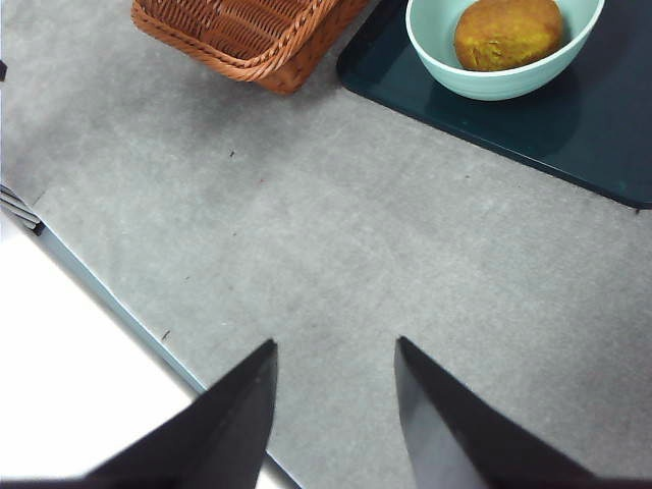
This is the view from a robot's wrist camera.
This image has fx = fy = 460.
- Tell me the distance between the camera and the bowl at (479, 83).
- 293 mm
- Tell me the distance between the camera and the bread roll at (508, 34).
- 300 mm
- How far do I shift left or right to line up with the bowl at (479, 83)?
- right: 92 mm
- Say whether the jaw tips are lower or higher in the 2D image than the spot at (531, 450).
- higher
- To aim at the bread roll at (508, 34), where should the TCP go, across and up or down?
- right: 113 mm and up: 90 mm
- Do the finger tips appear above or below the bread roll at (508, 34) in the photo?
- below
